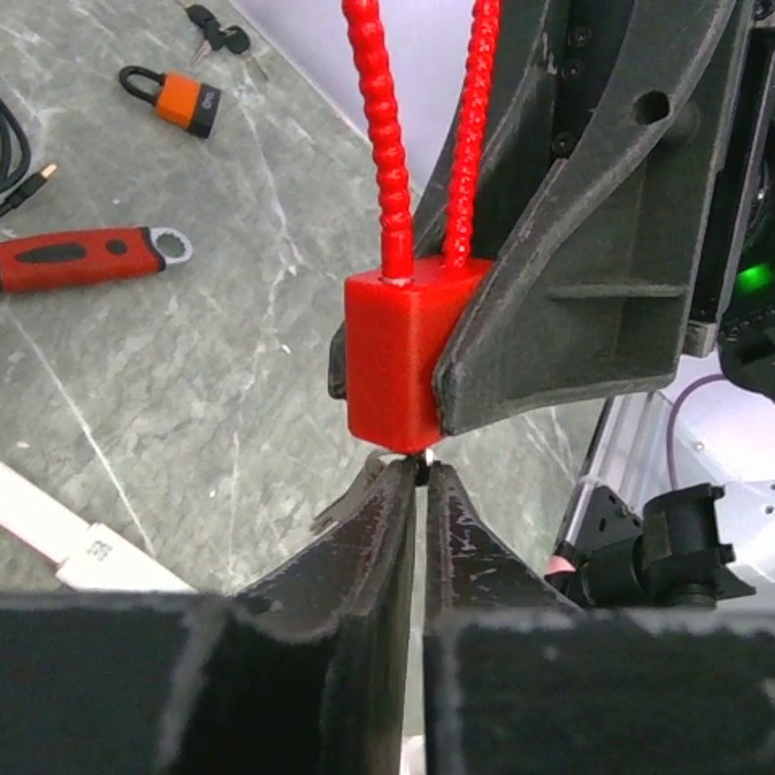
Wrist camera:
Q: Give me the depth of the red block located at (399, 315). Give it in centimetres.
A: About 11.9 centimeters.
Q: The red block located at (399, 315) sideways from the fingers: how far in centimetres?
A: 0.3 centimeters left.
